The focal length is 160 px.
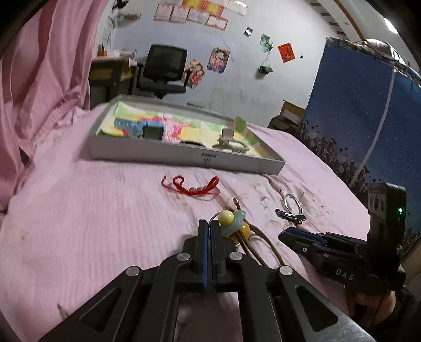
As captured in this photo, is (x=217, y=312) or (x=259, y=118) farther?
(x=259, y=118)

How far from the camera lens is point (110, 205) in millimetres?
122

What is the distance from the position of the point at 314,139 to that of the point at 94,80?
1724 millimetres

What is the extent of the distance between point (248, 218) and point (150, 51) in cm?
199.8

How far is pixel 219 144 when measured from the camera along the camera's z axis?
11.08 inches

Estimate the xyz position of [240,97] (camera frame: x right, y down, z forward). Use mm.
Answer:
(502, -1303, 2190)

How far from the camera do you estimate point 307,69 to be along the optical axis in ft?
6.699

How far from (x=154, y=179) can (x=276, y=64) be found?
2.824 m

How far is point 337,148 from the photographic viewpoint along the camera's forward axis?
0.973 metres

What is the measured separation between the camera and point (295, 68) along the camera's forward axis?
6.560 feet

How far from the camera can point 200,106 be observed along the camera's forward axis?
1910mm

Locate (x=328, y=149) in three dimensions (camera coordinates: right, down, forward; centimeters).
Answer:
(100.2, -28.2, 106.0)

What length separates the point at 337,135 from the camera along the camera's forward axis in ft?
3.144

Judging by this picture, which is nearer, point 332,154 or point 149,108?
point 149,108

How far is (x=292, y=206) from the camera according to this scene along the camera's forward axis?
0.800ft

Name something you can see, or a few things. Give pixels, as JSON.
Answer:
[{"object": "beaded cord necklace", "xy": [232, 223]}]

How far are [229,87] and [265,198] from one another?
230.3cm

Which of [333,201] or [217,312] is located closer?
[217,312]
